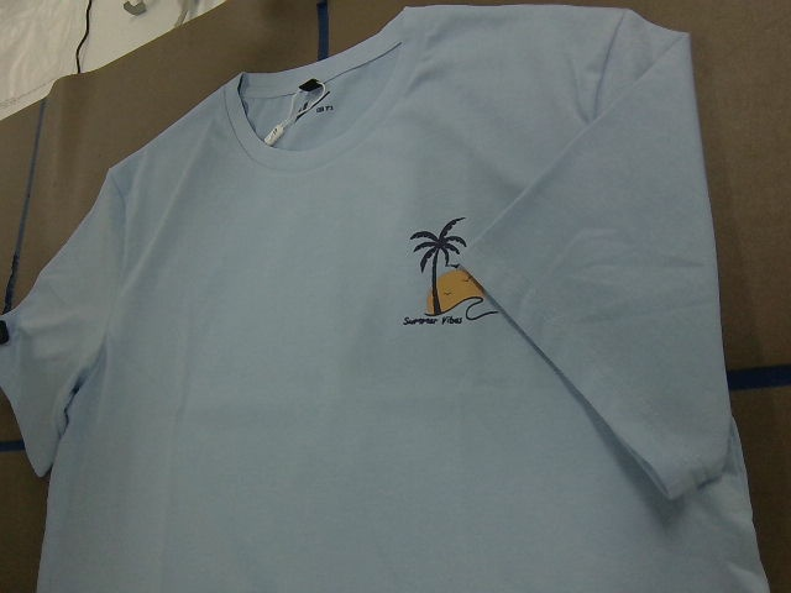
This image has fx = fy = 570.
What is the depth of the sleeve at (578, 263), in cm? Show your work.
True size: about 12.9 cm
Edge pixels: (474, 276), (714, 247)
Apparent size = sqrt((714 - 474)^2 + (276 - 247)^2) = 242 px
Depth = focal length * true size / apparent size = 570 * 12.9 / 242 = 30.4 cm
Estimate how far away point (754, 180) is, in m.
0.29
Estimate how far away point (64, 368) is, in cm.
52.1
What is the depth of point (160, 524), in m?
0.42
